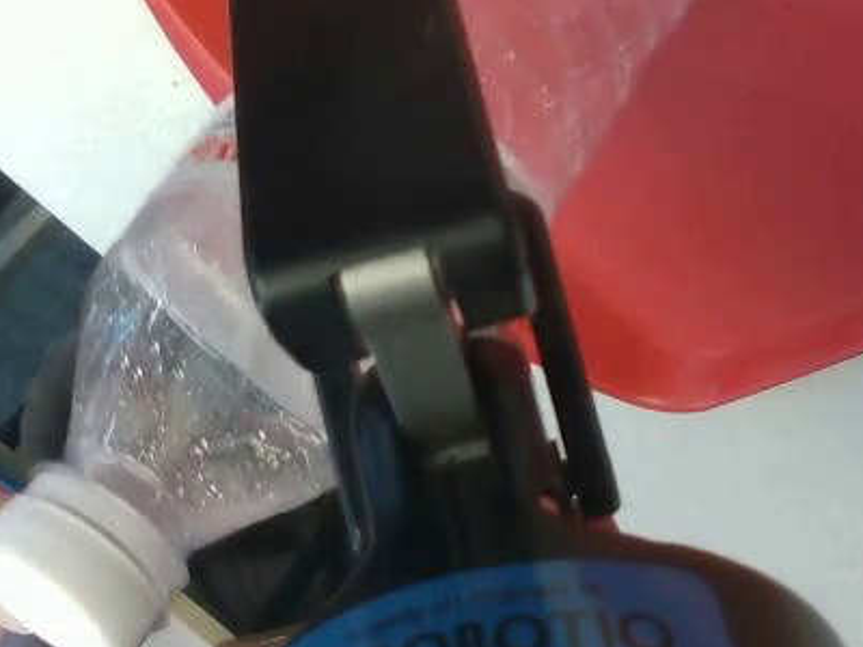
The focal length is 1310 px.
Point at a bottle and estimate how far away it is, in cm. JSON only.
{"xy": [195, 430], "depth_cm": 22.8}
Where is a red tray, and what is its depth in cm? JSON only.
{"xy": [760, 229], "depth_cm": 38.0}
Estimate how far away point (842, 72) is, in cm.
32.8
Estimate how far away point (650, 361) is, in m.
0.44
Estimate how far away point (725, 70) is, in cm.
34.7
